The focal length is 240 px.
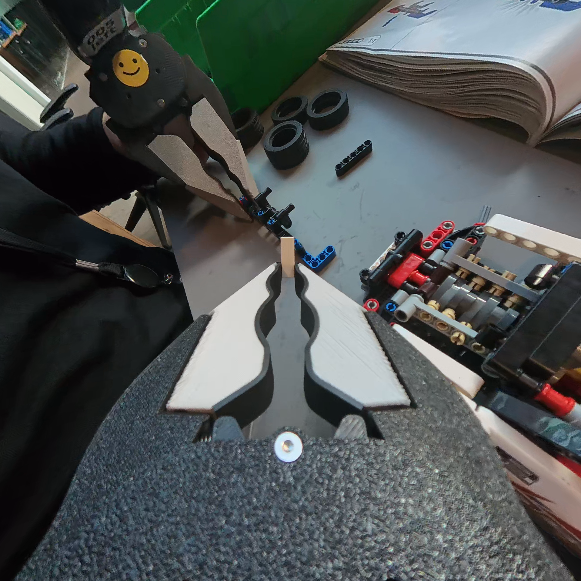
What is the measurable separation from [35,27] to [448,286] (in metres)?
7.710

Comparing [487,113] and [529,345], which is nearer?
[529,345]

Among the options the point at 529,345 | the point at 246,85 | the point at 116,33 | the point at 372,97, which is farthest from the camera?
the point at 246,85

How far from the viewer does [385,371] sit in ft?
0.239

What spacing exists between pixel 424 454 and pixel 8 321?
23.8 cm

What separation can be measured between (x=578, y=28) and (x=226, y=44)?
0.265m

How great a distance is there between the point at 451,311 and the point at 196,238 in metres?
0.238

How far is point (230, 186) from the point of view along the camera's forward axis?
0.277 m

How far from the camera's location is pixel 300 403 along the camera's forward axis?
0.525ft

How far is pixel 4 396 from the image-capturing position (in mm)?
144

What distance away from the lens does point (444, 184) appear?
0.182 meters

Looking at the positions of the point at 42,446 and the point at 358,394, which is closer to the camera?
the point at 358,394

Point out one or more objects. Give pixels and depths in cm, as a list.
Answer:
- open instruction book (456, 68): 17.5 cm
- blue L-piece (320, 256): 19.2 cm
- small tan beam (287, 256): 14.4 cm
- loose black beam (353, 158): 21.4 cm

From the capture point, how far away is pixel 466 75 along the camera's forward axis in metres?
0.174

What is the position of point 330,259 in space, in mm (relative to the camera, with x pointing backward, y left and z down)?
(-191, -31, -24)

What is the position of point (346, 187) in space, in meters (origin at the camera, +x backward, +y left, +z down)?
(-0.214, -0.049, -0.091)

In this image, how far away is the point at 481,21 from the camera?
7.21 inches

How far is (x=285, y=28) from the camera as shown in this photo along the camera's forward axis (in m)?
0.262
